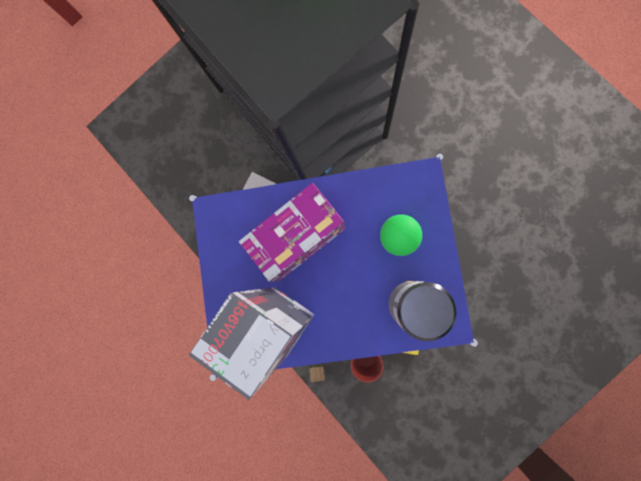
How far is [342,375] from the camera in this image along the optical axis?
42.92 inches

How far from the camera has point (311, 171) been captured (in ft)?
3.294

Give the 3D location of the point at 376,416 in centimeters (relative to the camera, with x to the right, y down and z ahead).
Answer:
(15.4, 48.0, 107.2)

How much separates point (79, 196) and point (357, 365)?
163.9 centimetres

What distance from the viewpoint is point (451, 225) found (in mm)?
567

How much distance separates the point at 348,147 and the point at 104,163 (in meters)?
1.469

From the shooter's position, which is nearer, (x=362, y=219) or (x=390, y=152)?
(x=362, y=219)

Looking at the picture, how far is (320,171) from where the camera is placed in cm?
100.2

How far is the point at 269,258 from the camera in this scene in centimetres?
50.8

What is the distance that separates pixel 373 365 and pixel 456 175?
57.9cm

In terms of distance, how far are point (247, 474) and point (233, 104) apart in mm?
1544

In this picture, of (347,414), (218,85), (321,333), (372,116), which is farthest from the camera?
(218,85)

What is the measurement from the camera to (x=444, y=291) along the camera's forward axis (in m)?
0.442

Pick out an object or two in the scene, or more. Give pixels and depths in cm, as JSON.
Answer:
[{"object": "box", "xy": [251, 337], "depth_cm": 36.5}, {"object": "ball", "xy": [401, 235], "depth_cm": 51.6}, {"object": "can", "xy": [423, 309], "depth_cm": 44.1}]

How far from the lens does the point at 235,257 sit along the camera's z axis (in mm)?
590

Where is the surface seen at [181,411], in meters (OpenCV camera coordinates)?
(-0.631, 0.776, 1.784)

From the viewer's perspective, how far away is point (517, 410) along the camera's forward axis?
104.3cm

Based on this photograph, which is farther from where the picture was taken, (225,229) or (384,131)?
(384,131)
